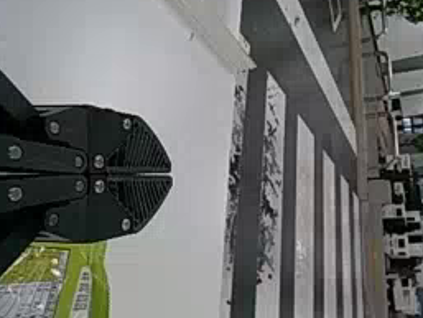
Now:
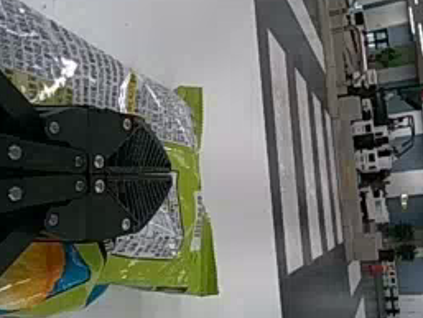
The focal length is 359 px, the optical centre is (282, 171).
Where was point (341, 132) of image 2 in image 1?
[370, 214]
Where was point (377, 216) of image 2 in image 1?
[405, 307]
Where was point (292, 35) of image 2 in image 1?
[323, 121]
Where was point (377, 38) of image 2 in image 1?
[414, 123]
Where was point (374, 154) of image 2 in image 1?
[404, 239]
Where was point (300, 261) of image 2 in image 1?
out of view
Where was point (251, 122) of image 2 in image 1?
[201, 249]
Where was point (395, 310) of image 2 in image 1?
out of view
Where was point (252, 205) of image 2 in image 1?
out of view
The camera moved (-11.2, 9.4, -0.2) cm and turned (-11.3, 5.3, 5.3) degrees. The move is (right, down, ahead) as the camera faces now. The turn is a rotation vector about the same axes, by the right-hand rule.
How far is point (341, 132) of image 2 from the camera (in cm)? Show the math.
Same point in image 1: (370, 214)
Lens distortion: small
With the camera's turn undone = (370, 214) rotated by (11.3, -5.3, -5.3) degrees = (336, 136)
Disparity in x = 336 - 341 = -5 px, too small to triangulate
Depth ~ 721.7 cm
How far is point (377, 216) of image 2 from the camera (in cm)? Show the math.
Same point in image 1: (405, 307)
Lens distortion: small
With the camera's turn undone = (405, 307) rotated by (11.3, -5.3, -5.3) degrees = (372, 219)
Disparity in x = 372 - 377 = -5 px, too small to triangulate
Depth ~ 915.6 cm
